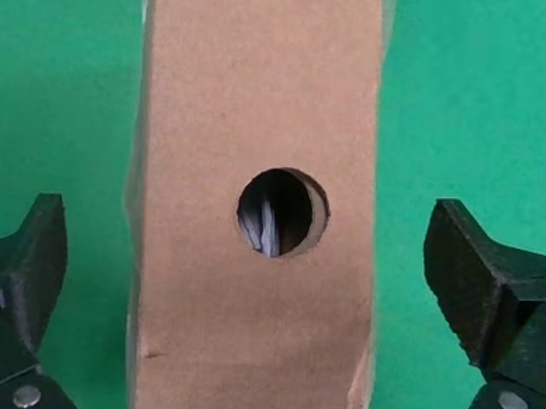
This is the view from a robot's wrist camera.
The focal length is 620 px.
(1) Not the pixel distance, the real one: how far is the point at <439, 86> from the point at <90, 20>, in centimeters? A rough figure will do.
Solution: About 23 centimeters
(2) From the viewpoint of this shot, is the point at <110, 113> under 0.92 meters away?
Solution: Yes
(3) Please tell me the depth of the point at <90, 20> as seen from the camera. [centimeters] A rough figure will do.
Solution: About 37 centimeters
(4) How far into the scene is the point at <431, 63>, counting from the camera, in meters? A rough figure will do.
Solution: About 0.41 meters
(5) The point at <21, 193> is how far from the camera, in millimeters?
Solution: About 362 millimeters
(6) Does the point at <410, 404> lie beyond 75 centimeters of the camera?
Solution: No
